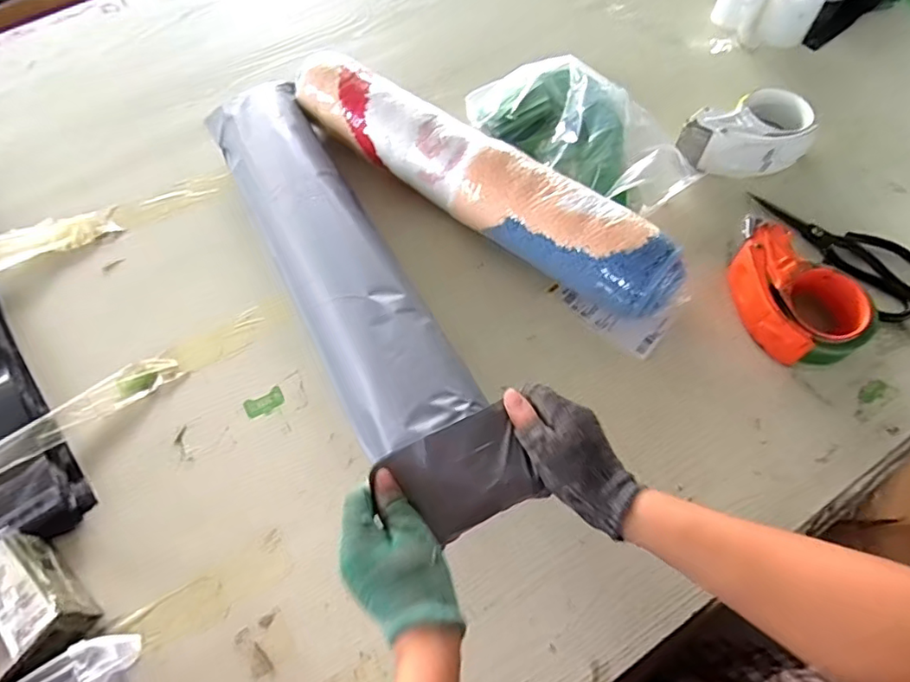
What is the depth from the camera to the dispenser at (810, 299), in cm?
58.3
